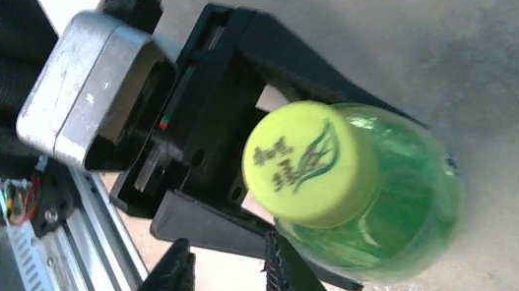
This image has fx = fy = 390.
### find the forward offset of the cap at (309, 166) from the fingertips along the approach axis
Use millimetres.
Roughly 6 millimetres.

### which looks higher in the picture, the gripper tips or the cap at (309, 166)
The cap at (309, 166) is higher in the picture.

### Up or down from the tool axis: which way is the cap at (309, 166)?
Move up.

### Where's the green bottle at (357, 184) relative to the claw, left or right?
It's right for the green bottle at (357, 184).

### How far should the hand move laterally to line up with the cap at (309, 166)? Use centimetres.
Something like 1.8 centimetres right.

